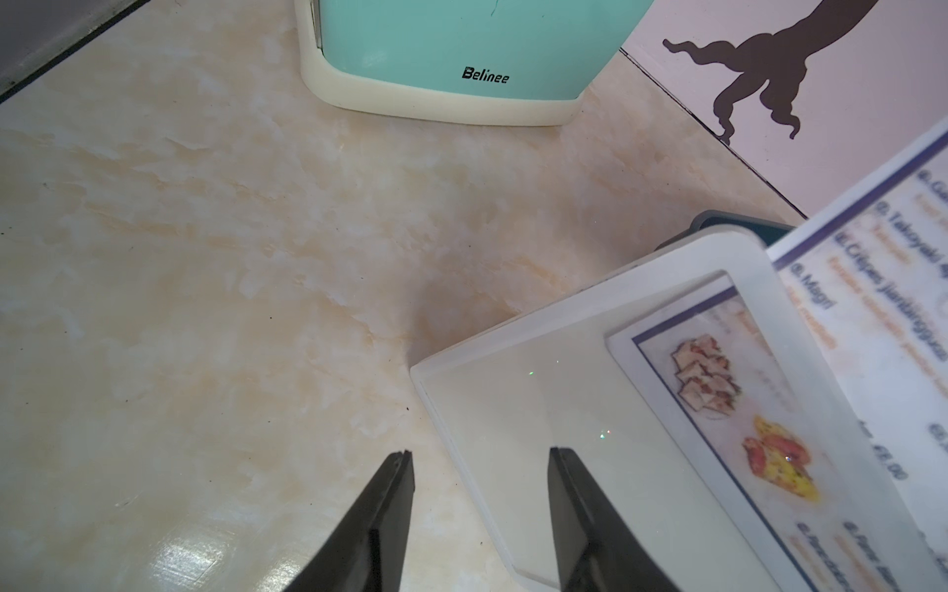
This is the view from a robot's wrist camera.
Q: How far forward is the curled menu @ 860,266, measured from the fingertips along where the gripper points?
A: Approx. 2.0 cm.
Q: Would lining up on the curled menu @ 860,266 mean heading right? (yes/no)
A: Yes.
